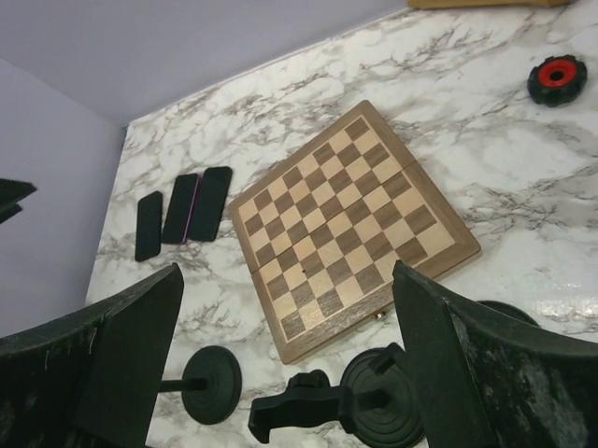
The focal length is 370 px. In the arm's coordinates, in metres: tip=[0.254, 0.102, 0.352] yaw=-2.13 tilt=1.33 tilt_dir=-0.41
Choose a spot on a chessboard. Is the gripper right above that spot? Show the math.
Chessboard: pixel (349, 205)
Where the gripper would land: (447, 345)
Gap right in the image ≈ -0.094 m
Gap up in the image ≈ 0.189 m
Image right, in the arm's axes = (cos(yaw), sin(yaw)) = (cos(-2.13), sin(-2.13)) = (-0.531, -0.848)
Image up, in the arm's axes = (-sin(yaw), cos(yaw)) = (0.848, -0.531)
Move = gap right * image right + gap up * image up = -0.094 * (-0.531, -0.848) + 0.189 * (0.848, -0.531) = (0.210, -0.021) m
Goal = tip + move = (0.254, 0.102) + (0.210, -0.021) = (0.464, 0.081) m
Distance to move = sqrt(0.210^2 + (-0.021)^2) = 0.211 m
Lined up (within 0.02 m)? 0.211 >= 0.02, so no
